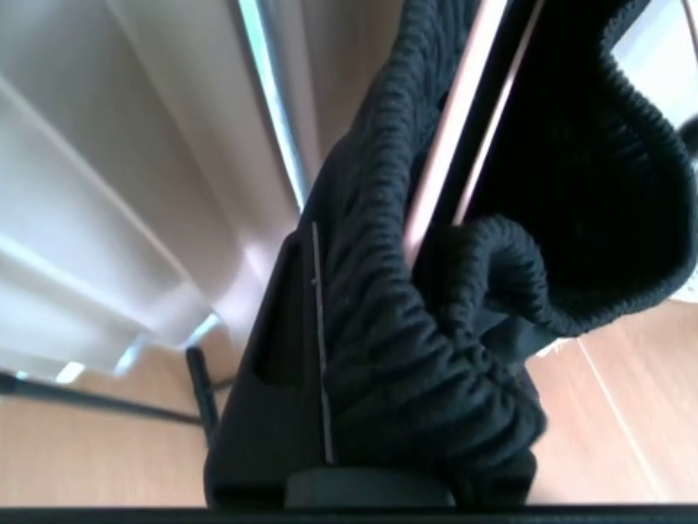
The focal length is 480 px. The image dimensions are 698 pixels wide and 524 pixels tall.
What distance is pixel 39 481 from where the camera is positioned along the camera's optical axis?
44.94 inches

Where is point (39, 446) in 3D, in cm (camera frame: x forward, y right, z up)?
(117.8, -82.6, -49.3)

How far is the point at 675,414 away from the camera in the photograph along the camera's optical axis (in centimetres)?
115.7

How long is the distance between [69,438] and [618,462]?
4.450 ft

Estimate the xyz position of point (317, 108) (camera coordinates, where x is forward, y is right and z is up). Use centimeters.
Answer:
(59.3, -4.0, 19.3)

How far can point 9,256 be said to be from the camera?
27.01 inches

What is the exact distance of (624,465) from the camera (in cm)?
111.5

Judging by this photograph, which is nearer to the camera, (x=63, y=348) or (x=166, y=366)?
(x=63, y=348)

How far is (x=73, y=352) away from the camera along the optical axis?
1043 millimetres

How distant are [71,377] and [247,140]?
39.89 inches

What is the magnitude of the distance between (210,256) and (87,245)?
8.78 inches

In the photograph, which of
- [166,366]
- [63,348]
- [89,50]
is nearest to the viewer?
[89,50]

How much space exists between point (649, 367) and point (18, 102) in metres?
1.36

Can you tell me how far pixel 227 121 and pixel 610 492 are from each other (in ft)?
3.69

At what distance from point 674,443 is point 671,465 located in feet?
0.16

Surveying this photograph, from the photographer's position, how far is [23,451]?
117.2 cm

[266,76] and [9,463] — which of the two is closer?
[266,76]

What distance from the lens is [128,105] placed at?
50.0 cm

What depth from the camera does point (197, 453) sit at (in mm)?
1152

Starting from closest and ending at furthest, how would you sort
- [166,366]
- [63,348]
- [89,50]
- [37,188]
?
[89,50]
[37,188]
[63,348]
[166,366]

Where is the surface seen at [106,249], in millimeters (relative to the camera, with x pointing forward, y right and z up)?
(727, -391, 20)

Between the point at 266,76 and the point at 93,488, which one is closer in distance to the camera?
the point at 266,76

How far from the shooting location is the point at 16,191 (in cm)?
54.5
